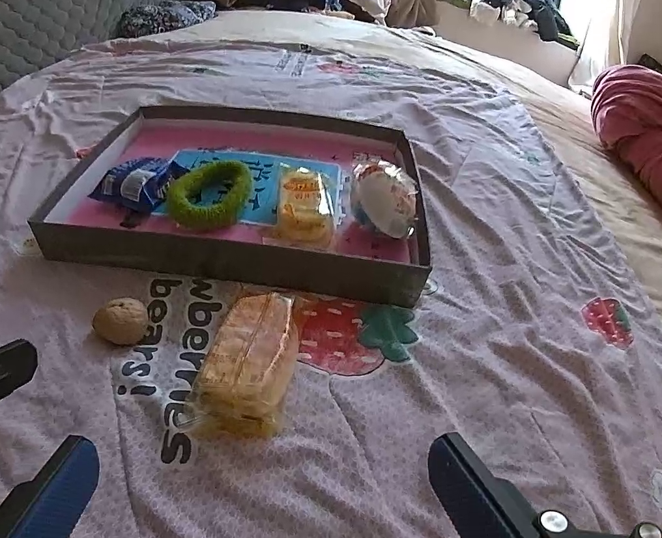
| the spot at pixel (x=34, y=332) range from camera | 0.21 meters |
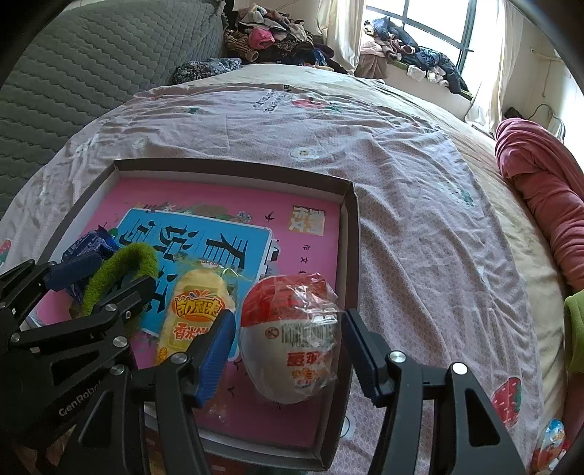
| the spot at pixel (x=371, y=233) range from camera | 0.20 meters |
